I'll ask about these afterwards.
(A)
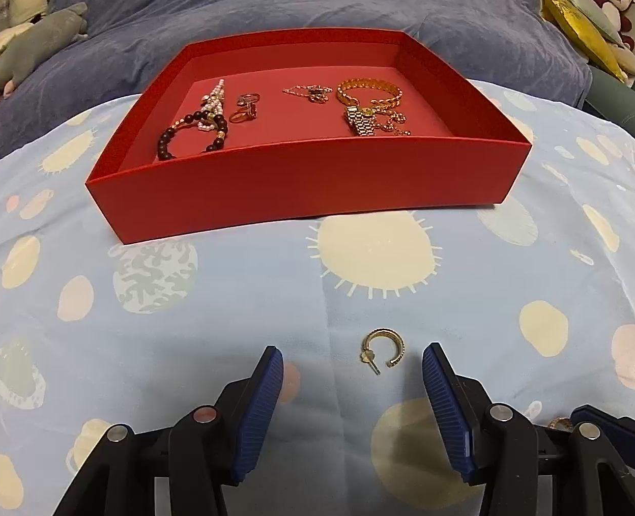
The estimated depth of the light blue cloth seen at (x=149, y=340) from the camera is 127 mm.
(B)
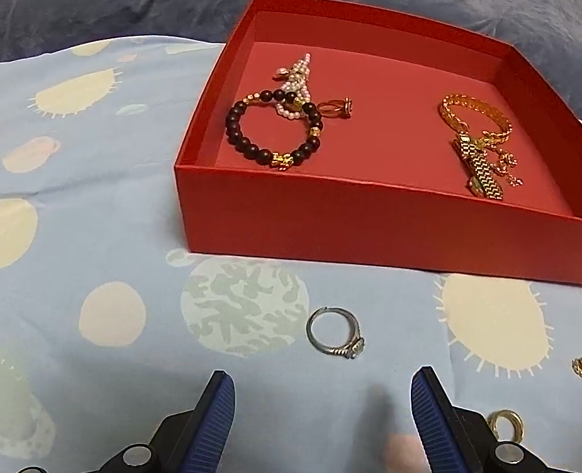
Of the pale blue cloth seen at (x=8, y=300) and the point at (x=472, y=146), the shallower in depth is the pale blue cloth seen at (x=8, y=300).
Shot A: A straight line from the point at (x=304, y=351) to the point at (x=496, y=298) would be 100 mm long.
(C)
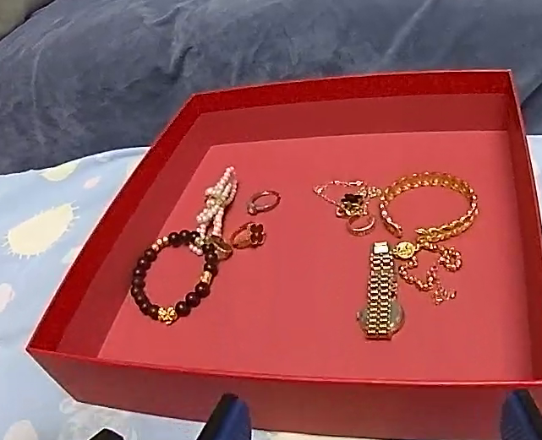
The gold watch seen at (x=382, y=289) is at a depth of 255 mm.
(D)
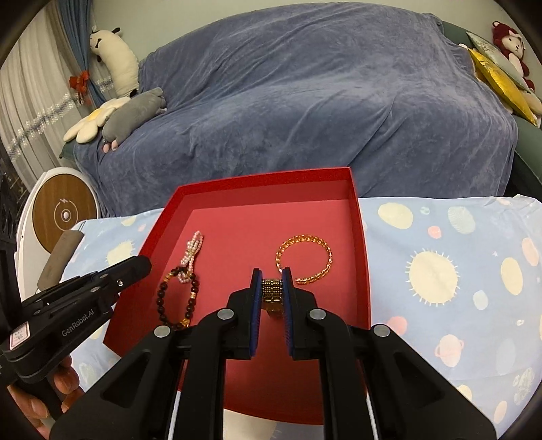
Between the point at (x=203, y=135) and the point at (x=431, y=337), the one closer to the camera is the point at (x=431, y=337).
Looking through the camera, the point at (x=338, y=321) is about 72 mm away.
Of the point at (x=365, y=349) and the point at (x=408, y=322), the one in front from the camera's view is the point at (x=365, y=349).
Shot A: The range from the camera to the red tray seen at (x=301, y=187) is 152 mm.
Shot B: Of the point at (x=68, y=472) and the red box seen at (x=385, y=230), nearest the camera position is the point at (x=68, y=472).
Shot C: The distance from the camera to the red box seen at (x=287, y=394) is 191 mm.
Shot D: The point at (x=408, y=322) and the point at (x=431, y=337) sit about 31 mm from each other.
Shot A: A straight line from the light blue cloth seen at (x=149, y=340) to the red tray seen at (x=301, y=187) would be 103 mm long.
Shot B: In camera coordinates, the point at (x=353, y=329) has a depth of 151 mm.
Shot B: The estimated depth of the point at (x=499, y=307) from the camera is 166 mm.
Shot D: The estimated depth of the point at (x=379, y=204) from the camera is 243 mm.
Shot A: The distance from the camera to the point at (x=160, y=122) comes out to 216 mm.
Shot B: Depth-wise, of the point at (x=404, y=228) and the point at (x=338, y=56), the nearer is the point at (x=404, y=228).
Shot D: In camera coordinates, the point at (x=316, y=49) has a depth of 701 mm.
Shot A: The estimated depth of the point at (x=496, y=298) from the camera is 142 mm.
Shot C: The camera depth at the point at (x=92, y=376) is 230 mm.
